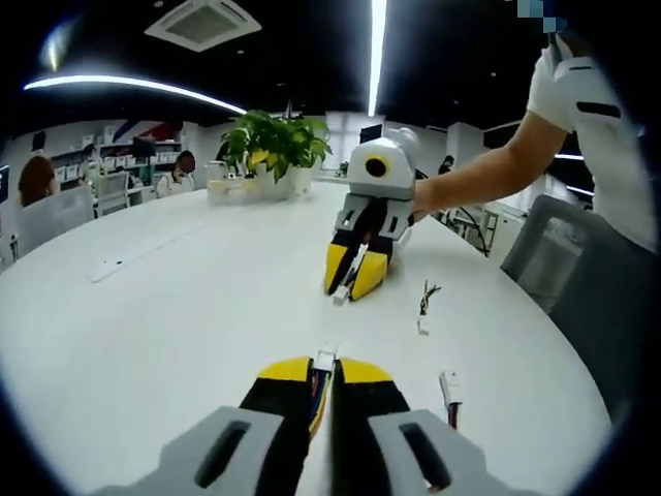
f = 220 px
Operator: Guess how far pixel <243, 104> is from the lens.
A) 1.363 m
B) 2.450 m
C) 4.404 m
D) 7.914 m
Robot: C
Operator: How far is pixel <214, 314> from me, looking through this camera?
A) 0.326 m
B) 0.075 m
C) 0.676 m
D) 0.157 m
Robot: D
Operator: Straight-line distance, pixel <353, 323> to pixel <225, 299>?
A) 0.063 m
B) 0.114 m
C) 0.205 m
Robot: B
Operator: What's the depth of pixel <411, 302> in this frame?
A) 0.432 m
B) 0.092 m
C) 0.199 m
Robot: C
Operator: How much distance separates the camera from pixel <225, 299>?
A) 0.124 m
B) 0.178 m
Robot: B
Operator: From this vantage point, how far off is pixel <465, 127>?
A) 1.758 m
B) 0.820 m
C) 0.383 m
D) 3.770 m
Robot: D
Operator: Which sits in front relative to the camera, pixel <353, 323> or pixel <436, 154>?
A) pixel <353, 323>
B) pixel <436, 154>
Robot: A
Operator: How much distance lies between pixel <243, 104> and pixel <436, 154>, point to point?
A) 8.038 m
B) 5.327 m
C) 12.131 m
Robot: B
